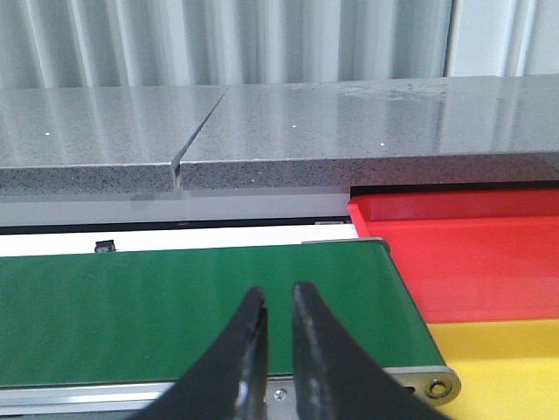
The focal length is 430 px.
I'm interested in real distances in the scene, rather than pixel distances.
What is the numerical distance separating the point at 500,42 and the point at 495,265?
0.693 meters

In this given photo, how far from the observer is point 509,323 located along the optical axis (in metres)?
0.331

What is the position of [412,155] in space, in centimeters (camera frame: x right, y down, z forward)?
(15.6, -5.4, 51.2)

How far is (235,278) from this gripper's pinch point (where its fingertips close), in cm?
22.6

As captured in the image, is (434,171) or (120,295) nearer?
(120,295)

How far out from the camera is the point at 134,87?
1000 mm

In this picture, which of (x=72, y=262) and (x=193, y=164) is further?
(x=193, y=164)

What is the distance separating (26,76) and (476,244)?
102.6 centimetres

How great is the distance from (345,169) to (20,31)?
87.5 centimetres

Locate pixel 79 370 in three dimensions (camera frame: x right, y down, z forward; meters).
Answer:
(-0.120, 0.101, 0.256)

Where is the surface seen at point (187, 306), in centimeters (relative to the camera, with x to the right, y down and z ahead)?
(-6.8, 7.6, 30.8)

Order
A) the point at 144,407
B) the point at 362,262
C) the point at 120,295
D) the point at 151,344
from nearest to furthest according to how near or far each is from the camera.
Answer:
the point at 144,407, the point at 151,344, the point at 120,295, the point at 362,262

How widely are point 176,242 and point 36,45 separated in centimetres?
72.5

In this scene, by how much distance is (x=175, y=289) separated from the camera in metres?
0.327

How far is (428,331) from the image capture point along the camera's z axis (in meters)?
0.277

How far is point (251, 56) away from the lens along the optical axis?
1.008 m

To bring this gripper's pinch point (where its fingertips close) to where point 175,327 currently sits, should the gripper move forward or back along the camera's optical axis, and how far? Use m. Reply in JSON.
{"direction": "forward", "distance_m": 0.171}

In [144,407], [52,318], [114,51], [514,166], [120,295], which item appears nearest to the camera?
[144,407]

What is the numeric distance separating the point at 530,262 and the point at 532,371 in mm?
168

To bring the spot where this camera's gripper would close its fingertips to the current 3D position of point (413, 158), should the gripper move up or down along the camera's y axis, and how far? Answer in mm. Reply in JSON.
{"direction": "up", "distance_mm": 81}

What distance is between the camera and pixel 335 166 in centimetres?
51.6

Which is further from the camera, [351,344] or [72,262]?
[72,262]

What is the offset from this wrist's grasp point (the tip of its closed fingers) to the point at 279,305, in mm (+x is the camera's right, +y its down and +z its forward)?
(-3, 43, 188)

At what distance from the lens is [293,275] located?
338 millimetres

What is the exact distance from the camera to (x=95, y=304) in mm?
314

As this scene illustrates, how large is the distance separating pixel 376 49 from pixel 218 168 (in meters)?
0.616

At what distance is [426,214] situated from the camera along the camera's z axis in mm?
546
